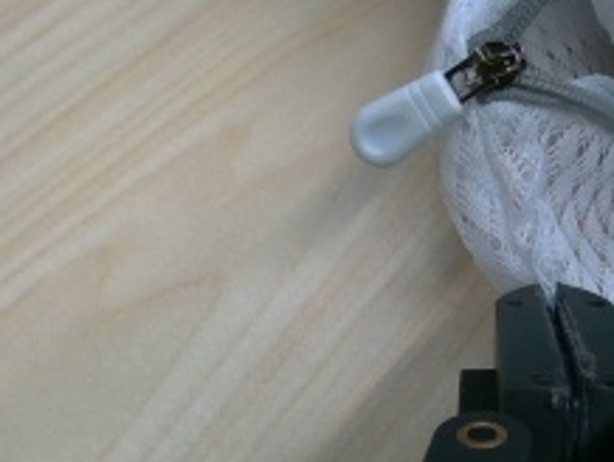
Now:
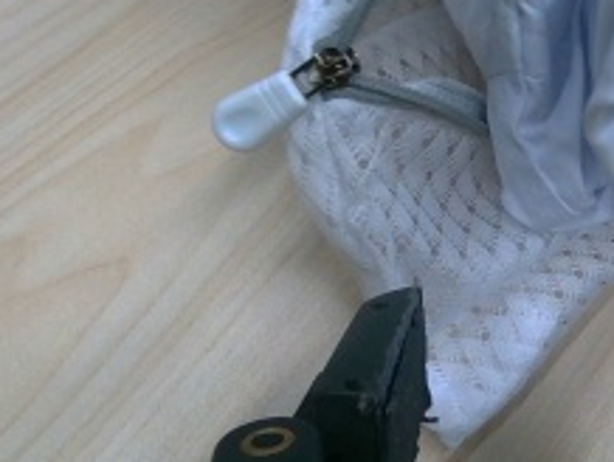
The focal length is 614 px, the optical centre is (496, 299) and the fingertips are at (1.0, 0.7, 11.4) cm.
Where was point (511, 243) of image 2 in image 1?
out of view
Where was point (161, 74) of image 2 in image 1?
[253, 68]
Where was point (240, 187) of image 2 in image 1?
[339, 198]
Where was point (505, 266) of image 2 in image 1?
out of view
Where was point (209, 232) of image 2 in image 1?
[308, 248]
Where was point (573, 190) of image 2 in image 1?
out of view
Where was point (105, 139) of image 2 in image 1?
[195, 139]
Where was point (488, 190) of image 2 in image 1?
out of view
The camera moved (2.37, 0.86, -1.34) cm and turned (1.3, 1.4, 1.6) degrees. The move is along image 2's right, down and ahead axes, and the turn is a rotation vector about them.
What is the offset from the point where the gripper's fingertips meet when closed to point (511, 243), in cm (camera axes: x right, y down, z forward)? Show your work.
In image 1: out of view, so can't triangulate
Estimated depth ≈ 14.0 cm
Right of the camera = (x - centre x) · depth / focal length = (511 - 496) · 14.0 / 614 = 0.3 cm
Down from the camera = (y - centre y) · depth / focal length = (243 - 299) · 14.0 / 614 = -1.3 cm
From the fingertips = (right, down, depth) - fingertips = (0.3, -1.3, 14.0) - (1.0, 0.7, 11.4) = (-0.7, -2.0, 2.6) cm
Between the fingers? no
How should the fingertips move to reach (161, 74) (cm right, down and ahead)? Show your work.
In image 1: (253, 68)
Lens distortion: small
Corrected for the turn = (253, 68) rotated by (-1.3, -1.4, -1.6) degrees = (231, 89)
Parallax in x = 231 - 161 = 70 px
Pixels from centre = 231 - 496 = -265 px
Depth = (focal length · move right - pixels from centre · move ahead) / parallax = (614 · 2.37 - (-265) · (-1.34)) / 70 = (1455.18 - 355.1) / 70 = 1100.08 / 70 = 15.7 cm
Right of the camera = (x - centre x) · depth / focal length = (161 - 496) · 15.7 / 614 = -8.6 cm
Down from the camera = (y - centre y) · depth / focal length = (74 - 299) · 15.7 / 614 = -5.8 cm
From the fingertips = (right, down, depth) - fingertips = (-8.6, -5.8, 15.7) - (1.0, 0.7, 11.4) = (-9.6, -6.5, 4.3) cm
Between the fingers? no
